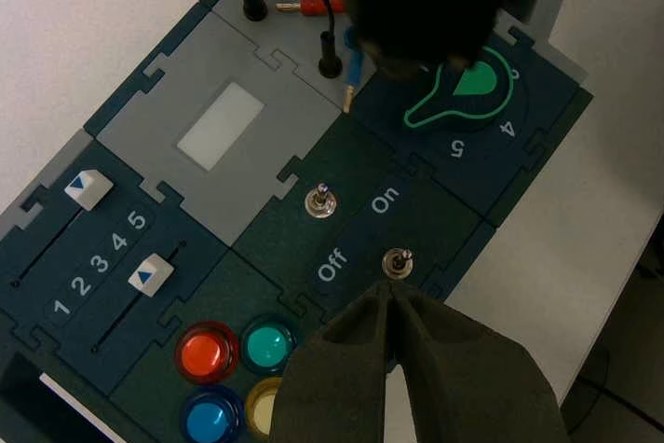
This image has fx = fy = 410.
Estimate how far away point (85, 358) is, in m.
0.216
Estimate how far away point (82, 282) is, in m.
0.220
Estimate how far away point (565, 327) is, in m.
0.298
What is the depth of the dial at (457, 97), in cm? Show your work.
Actual size ≈ 6.1 cm
Edge pixels: (404, 120), (512, 75)
Size in the image = √((512 - 404)² + (120 - 75)²) = 117 px
Distance from the camera = focal length × actual size / size in the image = 410 × 6.1 / 117 = 21.4 cm
